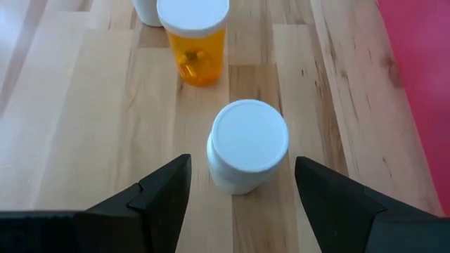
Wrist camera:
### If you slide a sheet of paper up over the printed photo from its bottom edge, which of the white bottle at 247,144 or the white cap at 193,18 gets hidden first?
the white bottle

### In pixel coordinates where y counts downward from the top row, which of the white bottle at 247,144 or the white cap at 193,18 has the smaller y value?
the white cap

